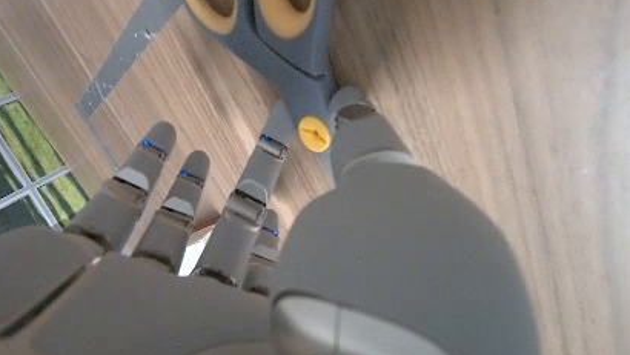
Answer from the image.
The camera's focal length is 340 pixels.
The z-distance from the camera to pixel 102,74 is 284 millimeters.
In camera coordinates, pixel 553,217 has a depth of 144 millimeters.
Between pixel 537,205 and pixel 102,74, the distance is 321 millimeters.
From the viewpoint of this photo, pixel 48,97 is 400 millimeters away.
Depth comparison of pixel 513,203 and pixel 19,163: the farther is pixel 19,163.
